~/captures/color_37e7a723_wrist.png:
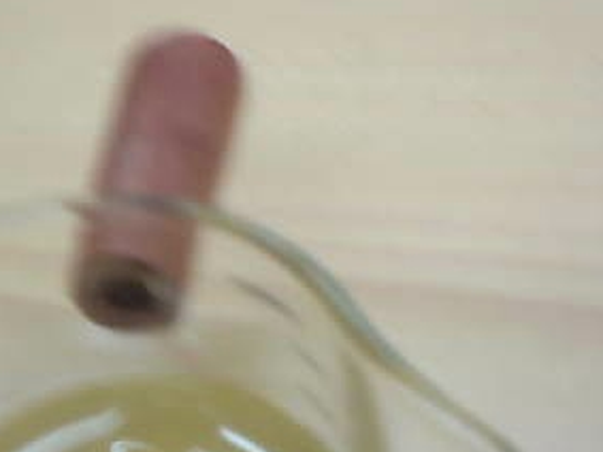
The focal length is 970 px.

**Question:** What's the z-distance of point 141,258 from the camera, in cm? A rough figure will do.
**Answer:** 11 centimetres

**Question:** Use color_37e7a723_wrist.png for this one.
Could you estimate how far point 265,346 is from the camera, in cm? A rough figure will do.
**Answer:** 16 centimetres

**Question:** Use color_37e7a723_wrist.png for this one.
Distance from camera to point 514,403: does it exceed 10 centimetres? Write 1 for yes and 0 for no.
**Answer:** 1

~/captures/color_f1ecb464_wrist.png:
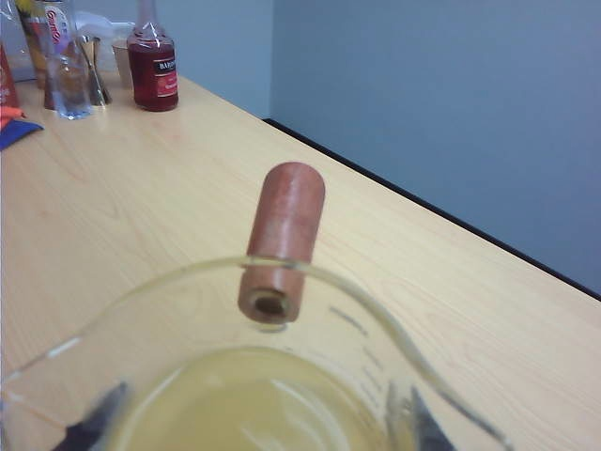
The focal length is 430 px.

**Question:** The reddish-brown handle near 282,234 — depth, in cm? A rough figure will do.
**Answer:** 10 centimetres

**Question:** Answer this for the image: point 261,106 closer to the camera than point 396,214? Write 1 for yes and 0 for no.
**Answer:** 0

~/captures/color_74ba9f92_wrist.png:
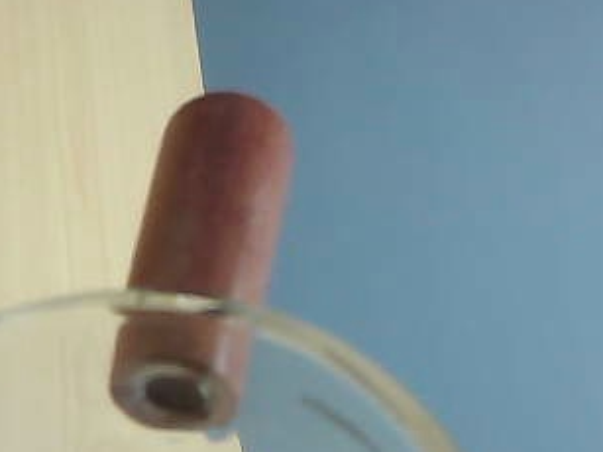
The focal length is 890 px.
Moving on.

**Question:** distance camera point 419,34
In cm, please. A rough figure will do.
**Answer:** 182 centimetres

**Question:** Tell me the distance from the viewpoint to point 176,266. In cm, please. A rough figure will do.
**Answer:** 10 centimetres

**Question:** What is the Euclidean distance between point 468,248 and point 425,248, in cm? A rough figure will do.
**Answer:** 8 centimetres

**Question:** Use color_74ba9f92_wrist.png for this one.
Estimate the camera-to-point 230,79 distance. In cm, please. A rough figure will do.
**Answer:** 203 centimetres

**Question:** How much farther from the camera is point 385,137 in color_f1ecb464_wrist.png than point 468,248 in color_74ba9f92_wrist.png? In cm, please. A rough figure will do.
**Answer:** 35 centimetres

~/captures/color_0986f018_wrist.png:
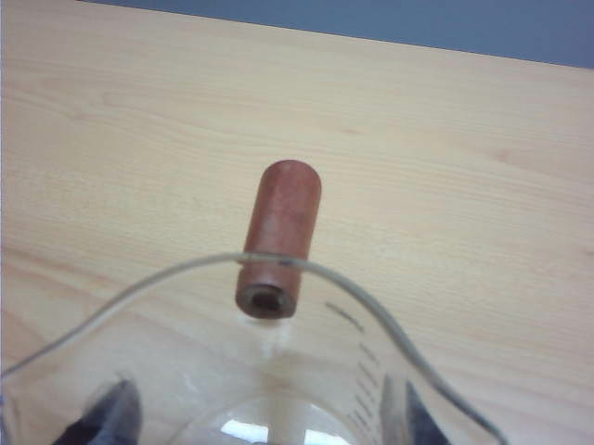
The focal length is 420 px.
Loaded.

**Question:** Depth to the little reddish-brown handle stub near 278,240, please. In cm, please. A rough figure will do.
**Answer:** 10 centimetres

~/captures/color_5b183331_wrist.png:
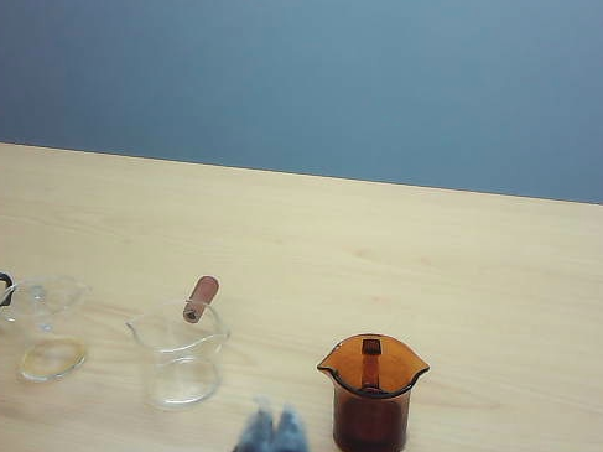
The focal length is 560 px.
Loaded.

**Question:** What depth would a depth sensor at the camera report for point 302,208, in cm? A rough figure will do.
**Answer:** 70 centimetres

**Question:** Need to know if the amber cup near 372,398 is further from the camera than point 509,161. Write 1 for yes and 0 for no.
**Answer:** 0

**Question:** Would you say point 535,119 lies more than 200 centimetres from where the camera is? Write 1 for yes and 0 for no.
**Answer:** 0

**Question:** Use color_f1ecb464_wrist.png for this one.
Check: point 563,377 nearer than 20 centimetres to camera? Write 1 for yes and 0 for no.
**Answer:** 0

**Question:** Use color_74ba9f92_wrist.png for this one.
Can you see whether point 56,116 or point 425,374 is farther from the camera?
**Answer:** Point 425,374

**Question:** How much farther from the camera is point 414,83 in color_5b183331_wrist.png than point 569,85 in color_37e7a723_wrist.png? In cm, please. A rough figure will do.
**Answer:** 64 centimetres

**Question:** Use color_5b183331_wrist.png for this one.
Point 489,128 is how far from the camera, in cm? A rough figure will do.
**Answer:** 85 centimetres

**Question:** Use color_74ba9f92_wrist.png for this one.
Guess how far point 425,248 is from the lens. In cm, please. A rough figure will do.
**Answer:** 169 centimetres

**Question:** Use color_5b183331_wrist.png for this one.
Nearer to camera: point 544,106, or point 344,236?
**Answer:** Point 344,236

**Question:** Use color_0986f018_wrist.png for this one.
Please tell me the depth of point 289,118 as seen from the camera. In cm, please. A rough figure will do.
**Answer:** 28 centimetres

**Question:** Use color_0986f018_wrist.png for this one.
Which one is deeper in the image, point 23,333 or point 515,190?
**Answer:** Point 515,190

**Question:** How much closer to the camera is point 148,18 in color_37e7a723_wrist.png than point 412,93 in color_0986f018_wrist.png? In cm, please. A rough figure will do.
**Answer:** 9 centimetres

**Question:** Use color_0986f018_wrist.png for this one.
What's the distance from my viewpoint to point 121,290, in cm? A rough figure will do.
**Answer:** 16 centimetres

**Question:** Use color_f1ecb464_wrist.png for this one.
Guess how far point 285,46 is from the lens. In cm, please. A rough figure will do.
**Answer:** 231 centimetres

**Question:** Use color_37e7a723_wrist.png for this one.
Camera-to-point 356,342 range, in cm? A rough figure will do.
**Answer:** 15 centimetres

